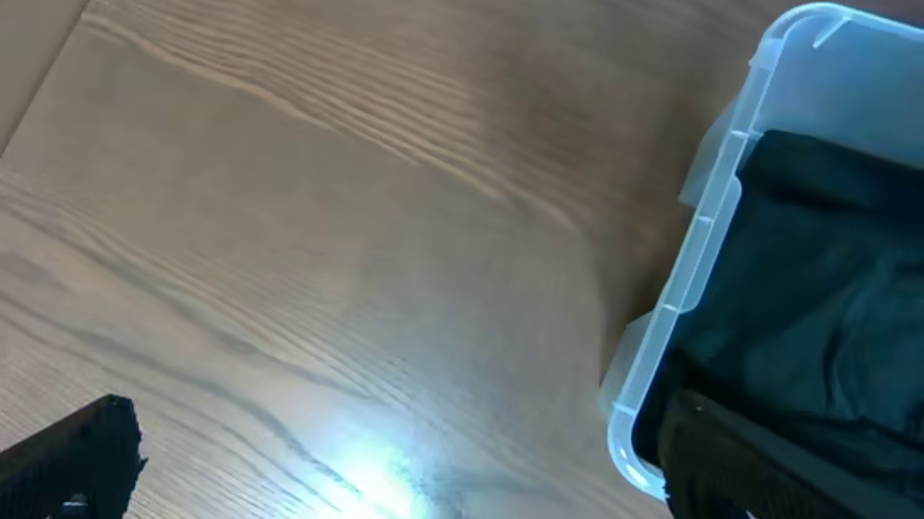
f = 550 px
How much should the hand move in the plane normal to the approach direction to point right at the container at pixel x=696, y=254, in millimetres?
Move the gripper 165 mm right and 68 mm down.

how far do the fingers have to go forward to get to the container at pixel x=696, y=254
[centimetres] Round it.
18 cm.

